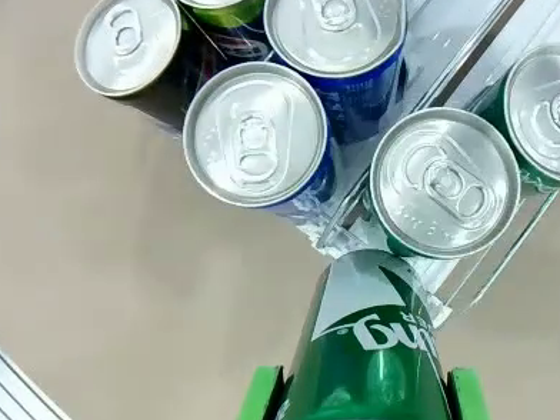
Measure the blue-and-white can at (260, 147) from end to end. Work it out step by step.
True size ≈ 5.1 cm
Opposite edges: (246, 206), (281, 66)
Apparent size = sqrt((281 - 246)^2 + (206 - 66)^2) = 144 px
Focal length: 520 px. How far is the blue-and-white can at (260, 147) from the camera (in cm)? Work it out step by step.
Depth = focal length * true size / apparent size = 520 * 5.1 / 144 = 18.4 cm
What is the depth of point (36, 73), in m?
0.321
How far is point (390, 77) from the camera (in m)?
0.196
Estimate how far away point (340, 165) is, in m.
0.301
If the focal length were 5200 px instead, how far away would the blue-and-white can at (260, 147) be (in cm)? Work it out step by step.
Depth = focal length * true size / apparent size = 5200 * 5.1 / 144 = 184.2 cm
